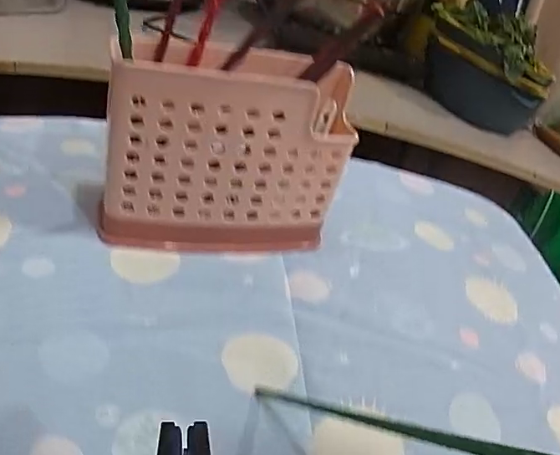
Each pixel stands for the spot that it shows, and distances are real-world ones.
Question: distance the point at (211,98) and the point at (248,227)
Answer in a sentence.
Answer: It's about 116 millimetres.

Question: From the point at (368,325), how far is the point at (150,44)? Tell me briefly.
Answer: Roughly 260 millimetres in a straight line.

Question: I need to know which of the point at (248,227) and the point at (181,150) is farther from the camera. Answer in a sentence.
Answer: It would be the point at (248,227).

